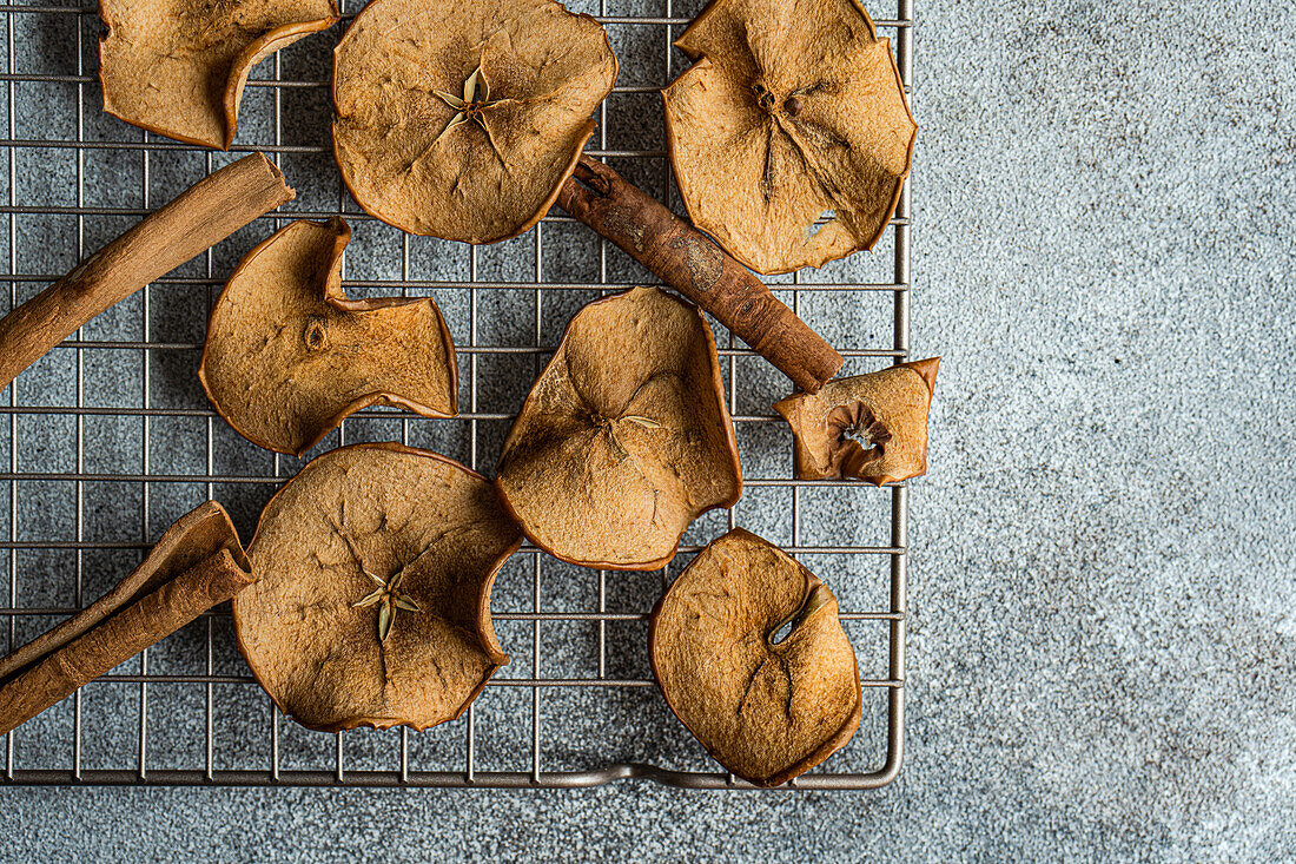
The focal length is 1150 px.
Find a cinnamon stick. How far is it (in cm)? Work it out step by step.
Pixel: (699, 270)
Opposite edges: (574, 175), (833, 374)
Size in the image = √((833 - 574)² + (374 - 175)²) = 327 px
Physical size ≈ 7.2 cm
Distance = focal length · physical size / size in the image = 1150 · 7.2 / 327 = 25.3 cm
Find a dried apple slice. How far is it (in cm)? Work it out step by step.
Pixel: (376, 589)
Opposite edges: (316, 726), (432, 454)
Size in the image = √((432 - 316)² + (726 - 454)²) = 296 px
Physical size ≈ 6.6 cm
Distance = focal length · physical size / size in the image = 1150 · 6.6 / 296 = 25.6 cm
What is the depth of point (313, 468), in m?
0.25
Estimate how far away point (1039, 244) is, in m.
0.28
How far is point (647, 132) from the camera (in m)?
0.27
